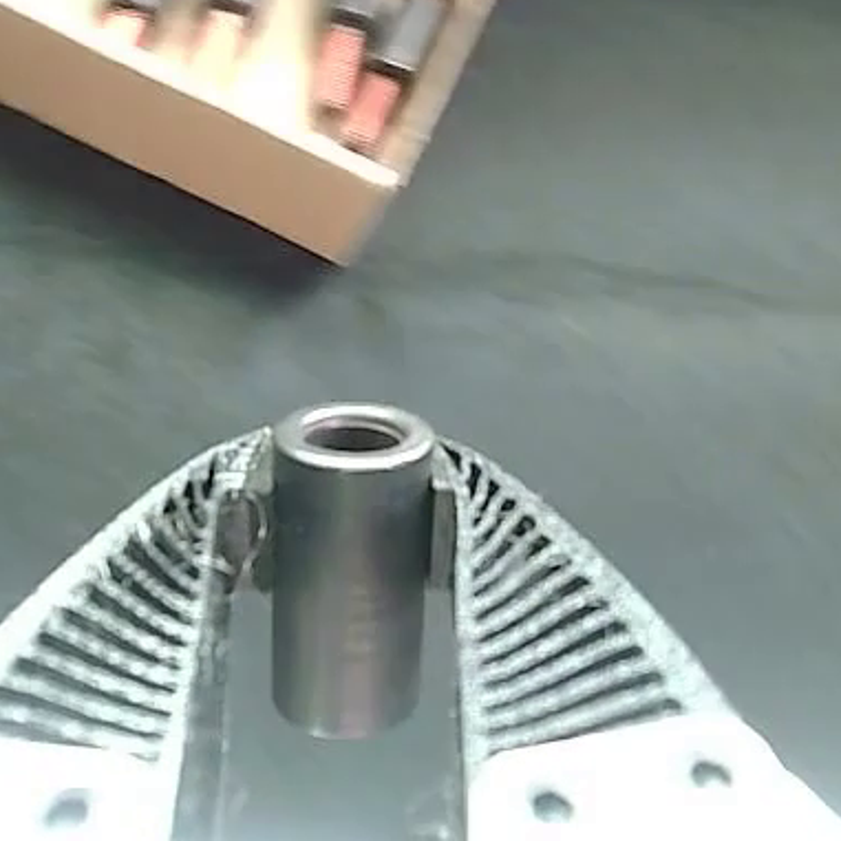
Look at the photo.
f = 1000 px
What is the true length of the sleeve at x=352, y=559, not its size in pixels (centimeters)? That's around 4.2cm.
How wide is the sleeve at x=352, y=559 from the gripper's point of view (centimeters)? Close to 2.0cm.
